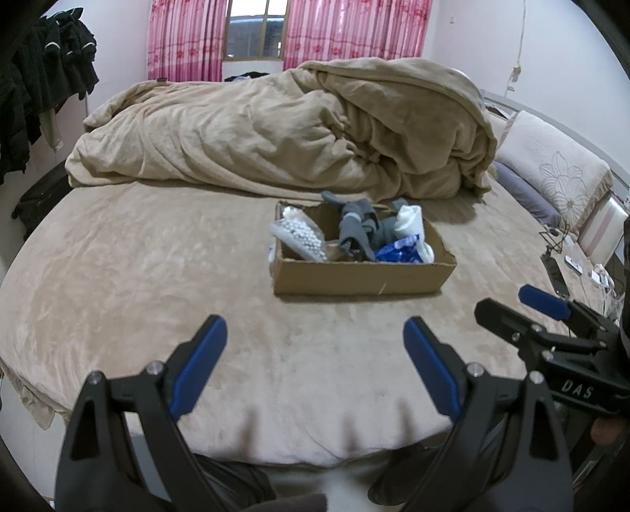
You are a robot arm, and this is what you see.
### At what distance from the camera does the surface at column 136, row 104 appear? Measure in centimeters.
46.3

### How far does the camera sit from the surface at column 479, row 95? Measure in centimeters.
31.9

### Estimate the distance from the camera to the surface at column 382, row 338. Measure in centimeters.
28.4

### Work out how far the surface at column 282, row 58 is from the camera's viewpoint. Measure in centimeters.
199.4

